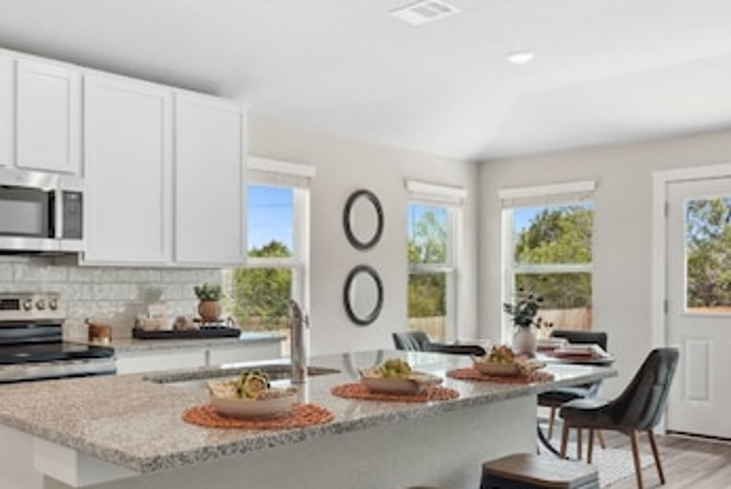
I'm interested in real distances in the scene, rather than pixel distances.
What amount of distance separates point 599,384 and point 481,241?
76.3 inches

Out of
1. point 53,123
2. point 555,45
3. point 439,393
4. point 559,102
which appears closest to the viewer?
point 439,393

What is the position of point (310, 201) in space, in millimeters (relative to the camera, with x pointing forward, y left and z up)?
(5587, 411, 312)

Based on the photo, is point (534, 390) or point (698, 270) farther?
point (698, 270)

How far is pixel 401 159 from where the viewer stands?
21.1ft

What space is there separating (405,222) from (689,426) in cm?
269

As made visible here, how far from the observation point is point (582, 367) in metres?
3.13

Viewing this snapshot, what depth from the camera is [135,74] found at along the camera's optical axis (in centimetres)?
434

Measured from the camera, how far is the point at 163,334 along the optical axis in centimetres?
425

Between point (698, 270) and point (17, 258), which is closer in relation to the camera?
point (17, 258)

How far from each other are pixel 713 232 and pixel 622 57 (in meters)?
1.87

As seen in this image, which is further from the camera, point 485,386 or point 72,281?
point 72,281

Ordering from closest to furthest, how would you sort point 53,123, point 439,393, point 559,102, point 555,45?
point 439,393 < point 53,123 < point 555,45 < point 559,102

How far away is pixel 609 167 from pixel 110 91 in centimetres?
430

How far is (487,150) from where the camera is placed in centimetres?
700

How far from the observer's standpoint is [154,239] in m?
4.23

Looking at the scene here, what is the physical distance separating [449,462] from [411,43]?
2.64m

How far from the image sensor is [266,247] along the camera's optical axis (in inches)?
210

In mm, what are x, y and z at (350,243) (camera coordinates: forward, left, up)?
(5871, 126, 4)

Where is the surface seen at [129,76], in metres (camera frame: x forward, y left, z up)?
(4.30, 1.36, 0.96)

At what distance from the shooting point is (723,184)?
20.2ft

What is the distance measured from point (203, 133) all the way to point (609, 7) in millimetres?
2300

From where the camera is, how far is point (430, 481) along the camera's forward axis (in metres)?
2.68
